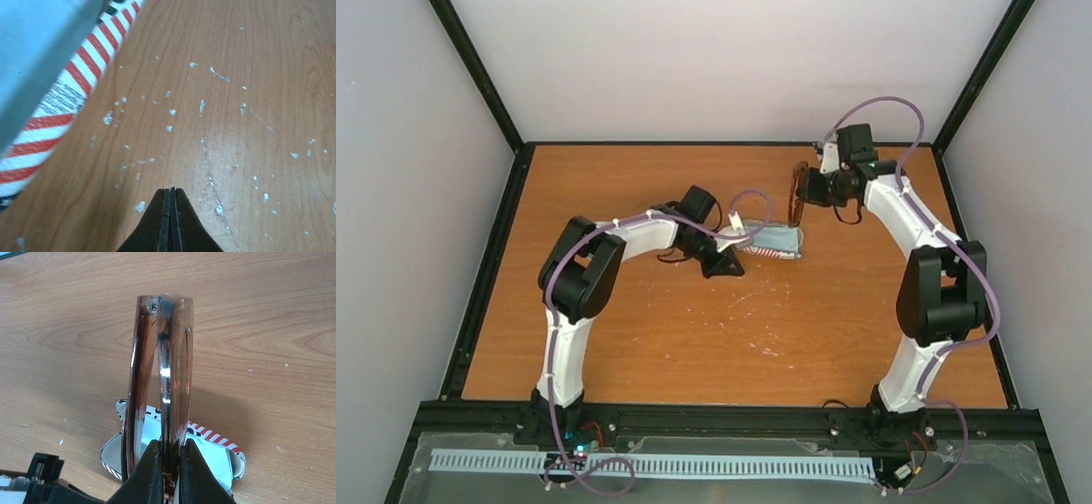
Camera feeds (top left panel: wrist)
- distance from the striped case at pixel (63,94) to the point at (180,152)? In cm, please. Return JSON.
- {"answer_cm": 8.3}
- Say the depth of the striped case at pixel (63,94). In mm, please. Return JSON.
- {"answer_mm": 73}
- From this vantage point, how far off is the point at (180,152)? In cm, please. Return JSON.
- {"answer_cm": 13.7}
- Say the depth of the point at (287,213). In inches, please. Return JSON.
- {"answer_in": 5.9}
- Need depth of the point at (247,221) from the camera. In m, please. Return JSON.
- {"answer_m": 0.138}
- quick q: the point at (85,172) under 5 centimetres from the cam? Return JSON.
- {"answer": false}
